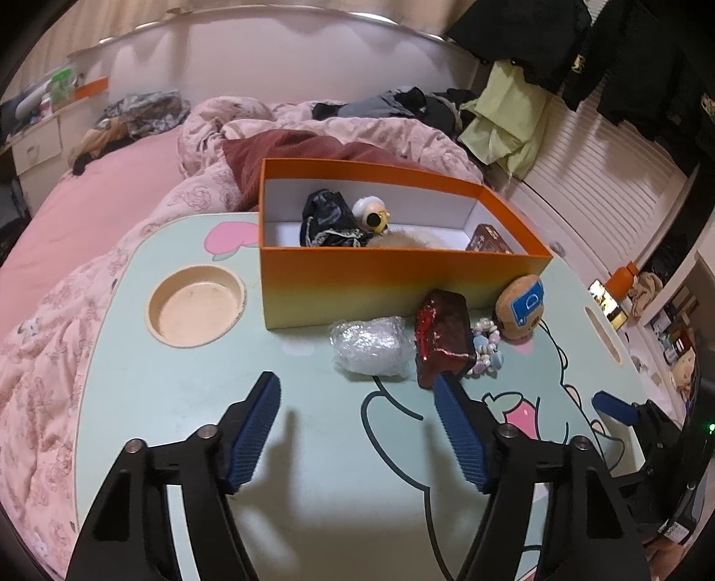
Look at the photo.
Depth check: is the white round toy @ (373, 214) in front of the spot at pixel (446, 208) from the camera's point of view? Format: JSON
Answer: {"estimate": true}
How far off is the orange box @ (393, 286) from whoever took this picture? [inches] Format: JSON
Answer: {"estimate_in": 6.5}
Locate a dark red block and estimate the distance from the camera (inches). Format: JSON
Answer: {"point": [443, 339], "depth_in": 5.8}
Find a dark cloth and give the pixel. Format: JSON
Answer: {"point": [326, 219]}
